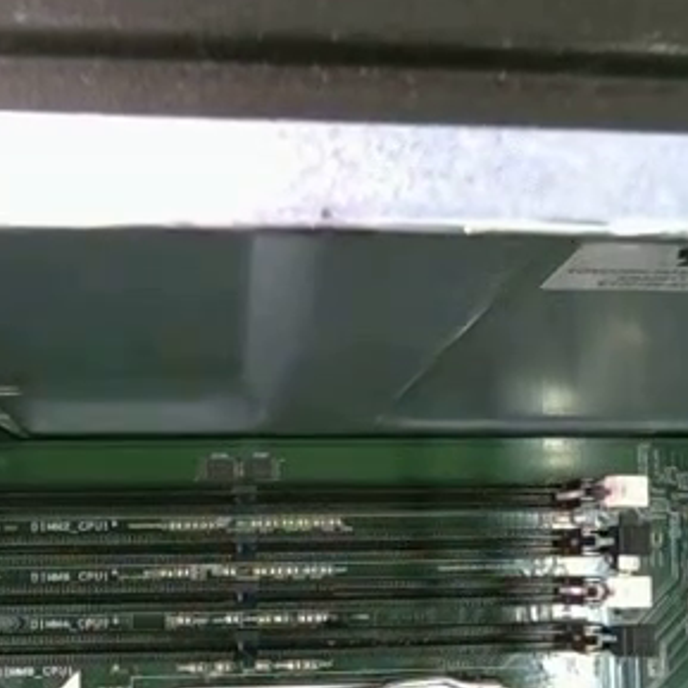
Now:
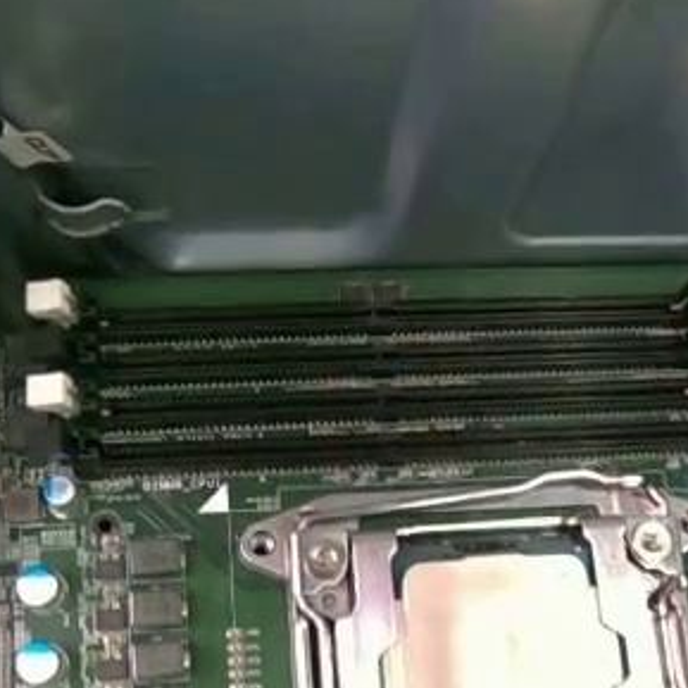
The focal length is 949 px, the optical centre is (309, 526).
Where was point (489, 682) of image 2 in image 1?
out of view
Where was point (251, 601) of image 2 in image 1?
out of view
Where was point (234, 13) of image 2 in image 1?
[27, 329]
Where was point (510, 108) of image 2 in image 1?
[360, 373]
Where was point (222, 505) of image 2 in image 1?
out of view
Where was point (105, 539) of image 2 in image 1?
out of view
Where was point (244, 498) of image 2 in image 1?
out of view
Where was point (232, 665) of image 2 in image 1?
out of view
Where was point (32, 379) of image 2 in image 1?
out of view
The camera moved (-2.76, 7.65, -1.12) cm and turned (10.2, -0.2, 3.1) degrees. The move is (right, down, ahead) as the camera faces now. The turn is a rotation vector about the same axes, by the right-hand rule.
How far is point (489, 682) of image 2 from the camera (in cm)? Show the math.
In image 1: out of view, so can't triangulate
Depth: about 18.7 cm
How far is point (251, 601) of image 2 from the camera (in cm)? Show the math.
In image 1: out of view, so can't triangulate
Depth: about 19.5 cm
